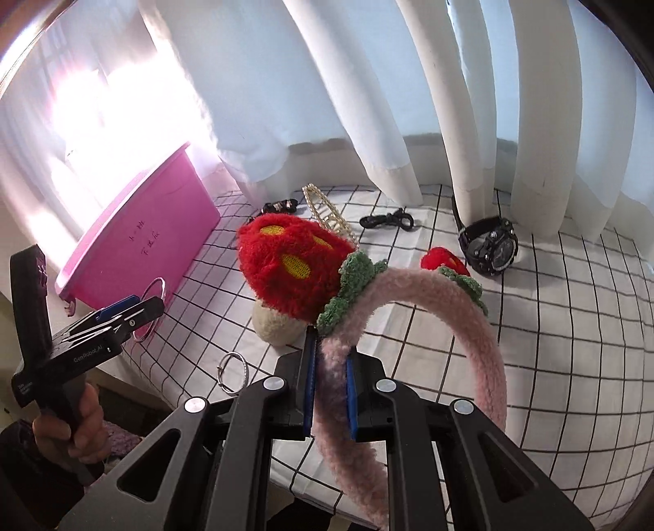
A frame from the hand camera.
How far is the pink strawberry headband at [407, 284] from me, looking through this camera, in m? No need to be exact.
Its depth is about 0.12 m.
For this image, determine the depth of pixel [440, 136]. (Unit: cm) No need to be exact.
About 29 cm from the camera.
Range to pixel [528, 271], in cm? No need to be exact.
About 23 cm.
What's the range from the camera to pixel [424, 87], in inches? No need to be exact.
The depth is 10 in.
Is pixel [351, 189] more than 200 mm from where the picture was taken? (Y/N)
Y.
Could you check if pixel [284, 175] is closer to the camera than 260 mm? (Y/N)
N.
